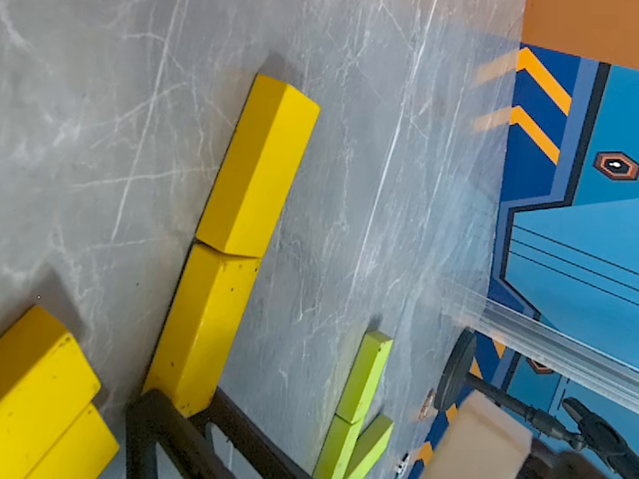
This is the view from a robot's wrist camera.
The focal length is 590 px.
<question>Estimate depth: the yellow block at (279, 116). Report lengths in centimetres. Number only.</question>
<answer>20.8</answer>
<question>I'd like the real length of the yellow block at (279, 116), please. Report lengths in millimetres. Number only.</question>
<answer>60</answer>
